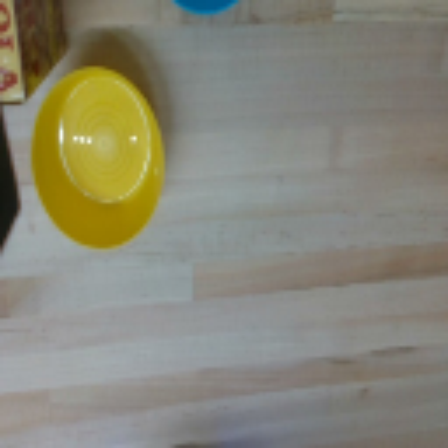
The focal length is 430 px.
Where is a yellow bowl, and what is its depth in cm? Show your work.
Position in the image: (103, 155)
Endpoints: (33, 157), (162, 157)
Size in the image = 162 - 33 = 129 px
True size ≈ 11.4 cm
Distance = focal length * true size / size in the image = 430 * 11.4 / 129 = 38.0 cm
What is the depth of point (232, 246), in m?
0.472
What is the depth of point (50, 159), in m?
0.403
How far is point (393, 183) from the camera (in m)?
0.477
